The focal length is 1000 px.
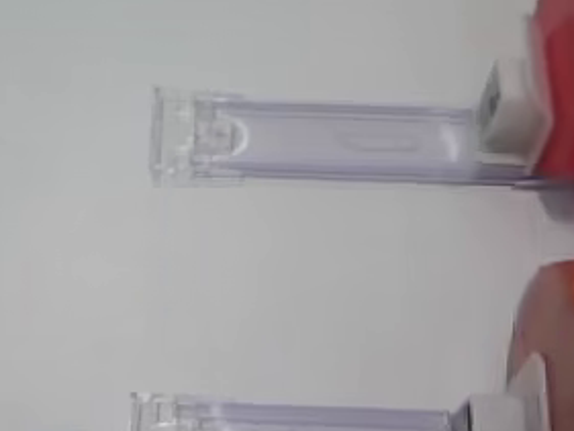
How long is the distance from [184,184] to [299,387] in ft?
0.300

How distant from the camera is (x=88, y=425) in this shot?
33.7 cm

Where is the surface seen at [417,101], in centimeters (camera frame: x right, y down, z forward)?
(5.2, -4.6, 40.6)

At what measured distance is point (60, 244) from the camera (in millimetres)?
370

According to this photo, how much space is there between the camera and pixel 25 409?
13.35 inches

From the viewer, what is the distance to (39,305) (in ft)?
1.174

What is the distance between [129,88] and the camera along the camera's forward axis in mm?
404

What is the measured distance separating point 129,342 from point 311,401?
0.222ft

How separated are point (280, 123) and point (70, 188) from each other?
86mm

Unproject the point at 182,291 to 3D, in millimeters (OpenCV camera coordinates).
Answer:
(-38, 28, 363)

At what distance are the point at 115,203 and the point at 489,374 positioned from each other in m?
0.152

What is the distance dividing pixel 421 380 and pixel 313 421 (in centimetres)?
4.1

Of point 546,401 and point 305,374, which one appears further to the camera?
point 305,374

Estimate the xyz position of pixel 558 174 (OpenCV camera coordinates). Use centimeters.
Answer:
(9.6, -1.4, 35.8)

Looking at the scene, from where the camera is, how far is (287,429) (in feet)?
1.115

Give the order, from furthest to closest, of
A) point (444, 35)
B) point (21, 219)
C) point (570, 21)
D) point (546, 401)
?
1. point (444, 35)
2. point (21, 219)
3. point (570, 21)
4. point (546, 401)

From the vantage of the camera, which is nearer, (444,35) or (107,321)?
(107,321)

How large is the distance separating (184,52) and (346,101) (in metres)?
0.070

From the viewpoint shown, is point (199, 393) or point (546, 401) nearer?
point (546, 401)

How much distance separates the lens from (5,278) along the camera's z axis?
362 millimetres

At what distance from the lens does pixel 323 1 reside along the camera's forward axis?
42.9 cm

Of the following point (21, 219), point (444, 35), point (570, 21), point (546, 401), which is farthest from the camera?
point (444, 35)

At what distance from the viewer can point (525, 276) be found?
0.372 m
